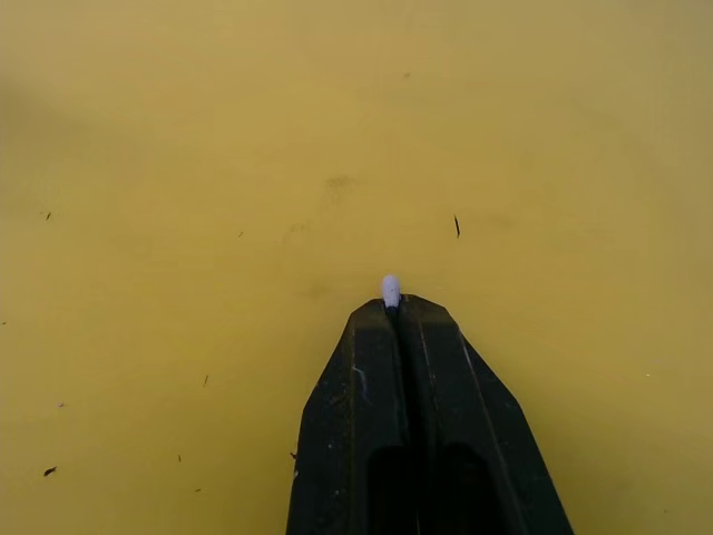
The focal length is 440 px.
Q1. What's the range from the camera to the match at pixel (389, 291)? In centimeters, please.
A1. approximately 10.2 cm

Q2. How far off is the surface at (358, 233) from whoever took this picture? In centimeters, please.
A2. approximately 11.9 cm

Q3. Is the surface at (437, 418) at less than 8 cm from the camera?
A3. yep

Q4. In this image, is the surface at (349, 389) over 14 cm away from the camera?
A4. nope

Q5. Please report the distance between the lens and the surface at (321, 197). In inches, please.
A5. approximately 4.9 in

